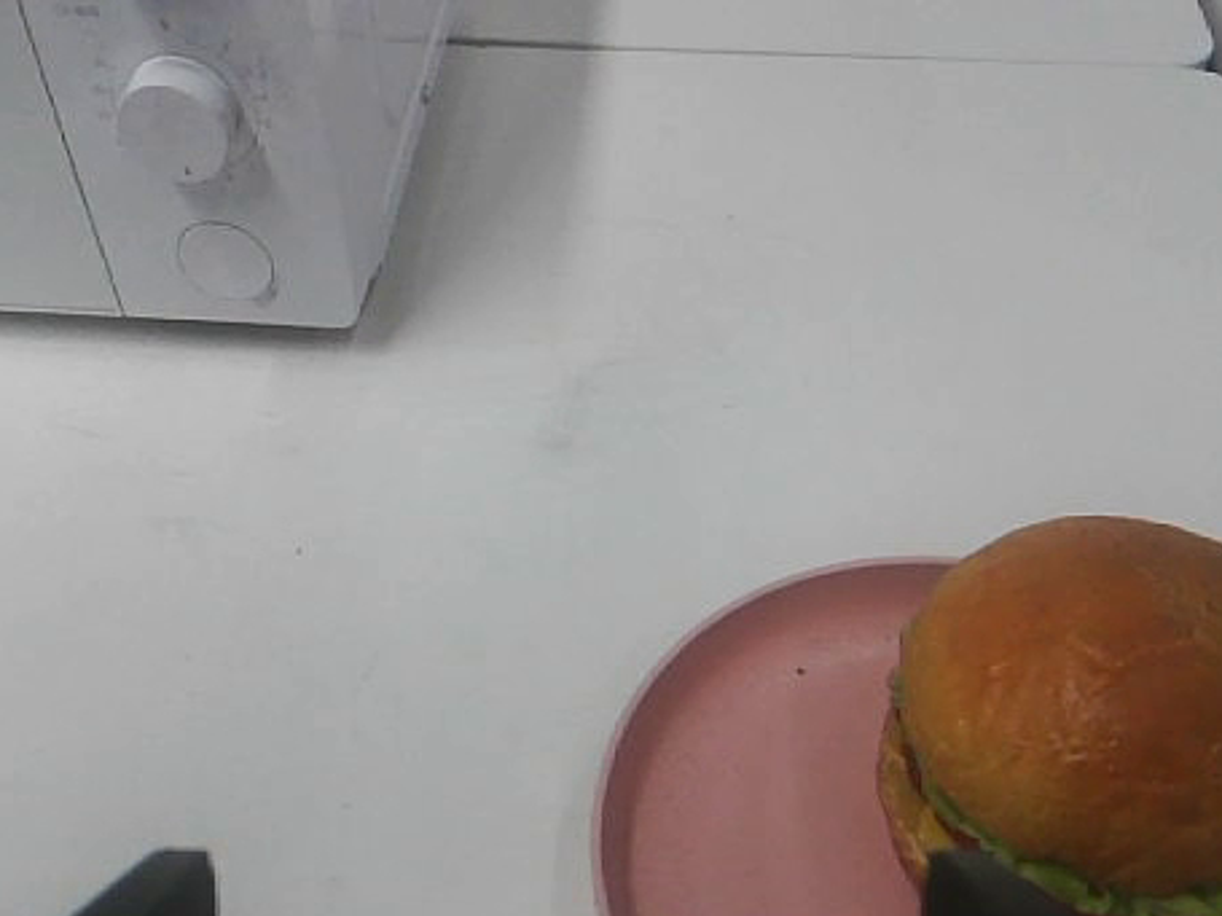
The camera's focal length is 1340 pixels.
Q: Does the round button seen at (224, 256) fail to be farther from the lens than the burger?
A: No.
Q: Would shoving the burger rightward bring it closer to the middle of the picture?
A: No.
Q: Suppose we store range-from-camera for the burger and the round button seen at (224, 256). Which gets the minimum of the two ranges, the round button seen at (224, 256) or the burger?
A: The burger.
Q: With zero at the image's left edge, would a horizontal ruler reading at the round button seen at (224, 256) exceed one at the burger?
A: No.
